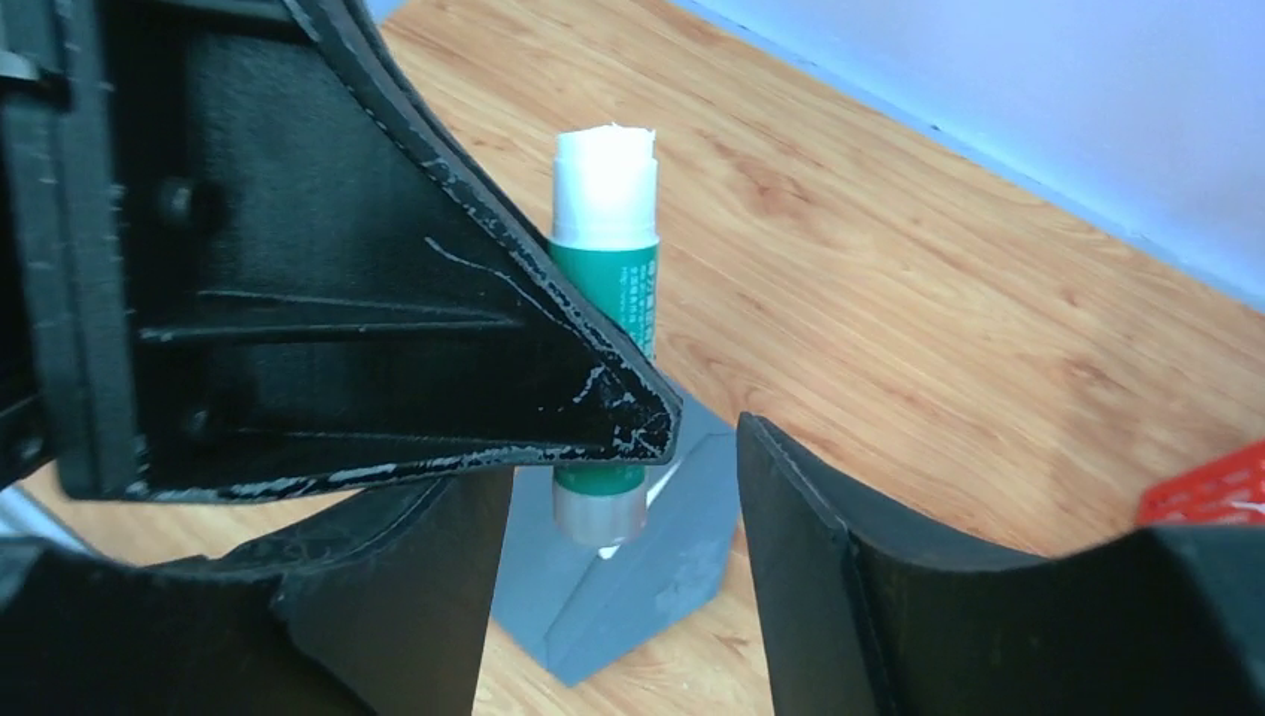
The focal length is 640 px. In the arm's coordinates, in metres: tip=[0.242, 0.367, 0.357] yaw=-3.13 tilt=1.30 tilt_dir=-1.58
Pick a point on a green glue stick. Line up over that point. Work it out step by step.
Green glue stick: at (603, 242)
Spot straight below the gripper: (600, 431)
Error right in the picture ~ -0.001 m
Error up in the picture ~ 0.014 m
Picture right, in the arm's axes = (cos(yaw), sin(yaw)) = (cos(-3.13), sin(-3.13)) = (-1.000, -0.012)
Picture up, in the arm's axes = (-sin(yaw), cos(yaw)) = (0.012, -1.000)
Move = error right * picture right + error up * picture up = -0.001 * (-1.000, -0.012) + 0.014 * (0.012, -1.000) = (0.001, -0.014) m
Target = tip + move = (0.242, 0.367) + (0.001, -0.014) = (0.243, 0.353) m
Length of the move = sqrt(0.001**2 + (-0.014)**2) = 0.014 m
Already lined up (within 0.02 m)? 0.014 < 0.02, so yes
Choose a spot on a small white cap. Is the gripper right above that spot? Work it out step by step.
Small white cap: at (598, 521)
Spot straight below the gripper: (600, 431)
Error right in the picture ~ 0.000 m
Error up in the picture ~ -0.024 m
Picture right, in the arm's axes = (cos(yaw), sin(yaw)) = (cos(-3.13), sin(-3.13)) = (-1.000, -0.012)
Picture up, in the arm's axes = (-sin(yaw), cos(yaw)) = (0.012, -1.000)
Move = error right * picture right + error up * picture up = 0.000 * (-1.000, -0.012) + (-0.024) * (0.012, -1.000) = (0.000, 0.024) m
Target = tip + move = (0.242, 0.367) + (0.000, 0.024) = (0.242, 0.391) m
Length of the move = sqrt(0.000**2 + 0.024**2) = 0.024 m
Lined up (within 0.02 m)? 0.024 >= 0.02, so no
